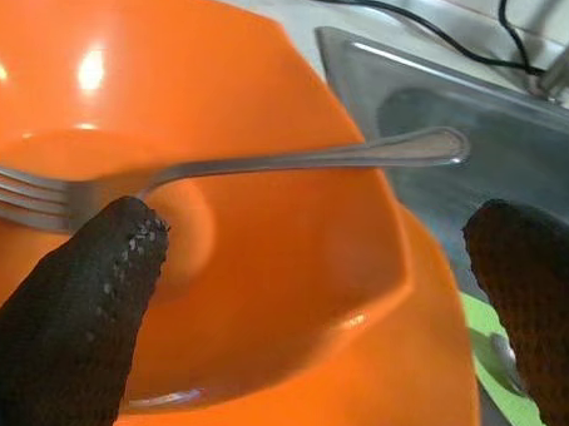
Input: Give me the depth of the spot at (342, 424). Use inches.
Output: It's about 7.2 inches away.
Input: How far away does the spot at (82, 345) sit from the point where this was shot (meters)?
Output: I'd estimate 0.066 meters.
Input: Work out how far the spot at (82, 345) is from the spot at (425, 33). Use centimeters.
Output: Roughly 50.9 centimeters.
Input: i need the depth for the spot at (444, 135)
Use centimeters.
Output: Around 20.3 centimeters.
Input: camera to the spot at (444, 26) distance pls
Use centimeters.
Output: I'd say 50.0 centimeters.
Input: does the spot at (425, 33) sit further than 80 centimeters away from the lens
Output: no
